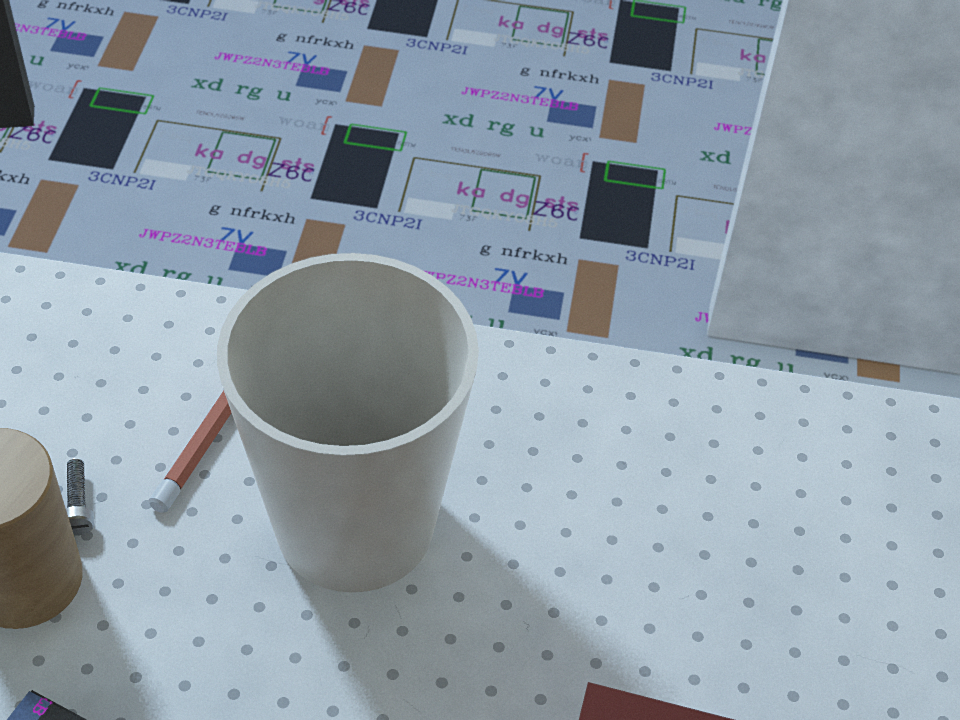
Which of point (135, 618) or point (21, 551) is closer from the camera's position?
point (21, 551)

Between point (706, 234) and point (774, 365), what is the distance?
0.708 ft

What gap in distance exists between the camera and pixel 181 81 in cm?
204.8

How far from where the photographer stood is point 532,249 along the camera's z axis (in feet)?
6.171

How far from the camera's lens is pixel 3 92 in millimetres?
412

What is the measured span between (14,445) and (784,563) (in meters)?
0.251

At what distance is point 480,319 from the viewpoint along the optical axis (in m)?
1.806

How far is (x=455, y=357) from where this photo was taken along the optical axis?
465 millimetres

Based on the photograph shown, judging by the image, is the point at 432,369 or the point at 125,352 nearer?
the point at 432,369

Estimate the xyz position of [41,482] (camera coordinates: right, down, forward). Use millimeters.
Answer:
(-129, 36, 454)

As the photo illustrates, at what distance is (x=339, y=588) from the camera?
1.638 feet

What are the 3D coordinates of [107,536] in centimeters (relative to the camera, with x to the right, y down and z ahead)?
(-12.4, 5.9, 51.1)

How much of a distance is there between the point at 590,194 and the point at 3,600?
152.6 centimetres

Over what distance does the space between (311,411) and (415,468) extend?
0.248 feet

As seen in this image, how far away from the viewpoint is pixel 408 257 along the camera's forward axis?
6.114ft

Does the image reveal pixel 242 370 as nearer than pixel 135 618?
Yes

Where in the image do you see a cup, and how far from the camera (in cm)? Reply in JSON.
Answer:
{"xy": [349, 387], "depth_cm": 50.5}

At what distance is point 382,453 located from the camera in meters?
0.425
